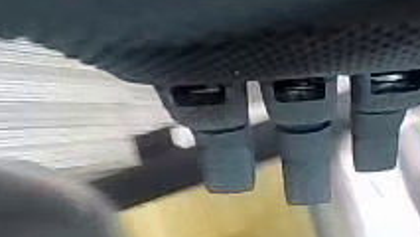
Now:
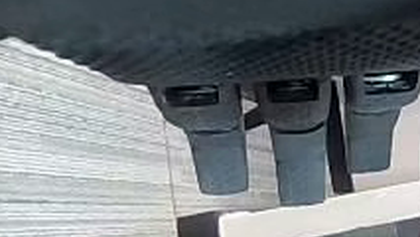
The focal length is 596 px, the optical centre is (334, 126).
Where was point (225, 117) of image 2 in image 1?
on the gripper
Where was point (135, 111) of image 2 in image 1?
hidden
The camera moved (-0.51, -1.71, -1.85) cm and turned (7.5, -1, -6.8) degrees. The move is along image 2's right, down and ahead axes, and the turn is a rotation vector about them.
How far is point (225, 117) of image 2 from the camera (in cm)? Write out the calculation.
Match in image 1: it moves with the camera, so can't triangulate
Depth: about 12.1 cm
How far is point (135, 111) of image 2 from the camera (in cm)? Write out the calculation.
Match in image 1: hidden, so can't triangulate
Depth: about 123.5 cm
